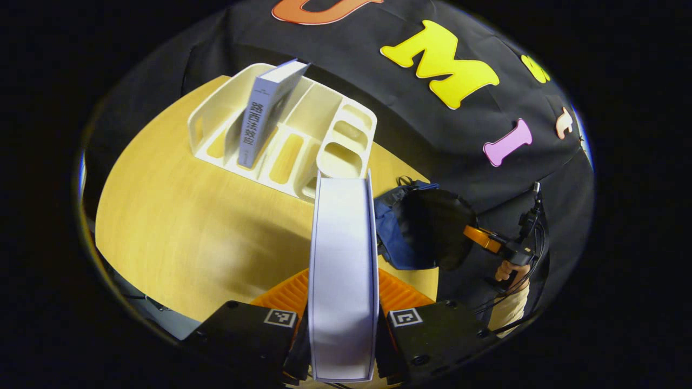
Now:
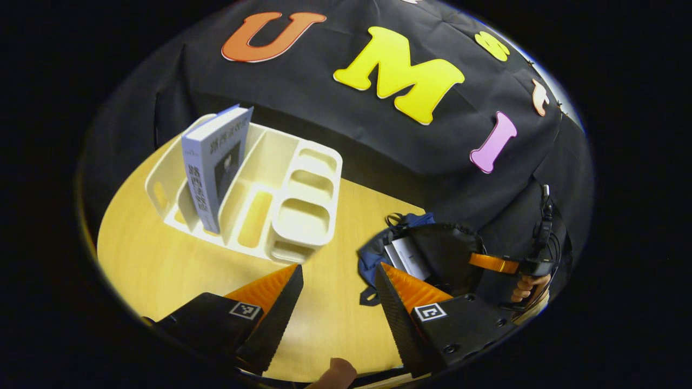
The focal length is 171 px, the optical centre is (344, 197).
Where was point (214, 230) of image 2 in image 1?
[248, 165]
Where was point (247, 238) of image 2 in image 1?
[277, 175]
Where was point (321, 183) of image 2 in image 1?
[357, 136]
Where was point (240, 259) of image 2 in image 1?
[269, 193]
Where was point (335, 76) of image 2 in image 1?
[381, 51]
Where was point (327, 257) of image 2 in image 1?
hidden
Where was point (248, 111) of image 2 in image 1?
[306, 66]
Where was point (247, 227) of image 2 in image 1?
[279, 165]
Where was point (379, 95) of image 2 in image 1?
[418, 75]
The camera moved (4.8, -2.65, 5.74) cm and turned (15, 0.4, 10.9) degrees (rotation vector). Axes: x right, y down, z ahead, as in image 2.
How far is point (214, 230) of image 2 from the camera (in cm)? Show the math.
In image 1: (248, 165)
Lens distortion: too large to triangulate
Depth ≈ 25.9 cm
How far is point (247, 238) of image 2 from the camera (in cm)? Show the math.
In image 1: (277, 175)
Lens distortion: too large to triangulate
Depth ≈ 29.8 cm
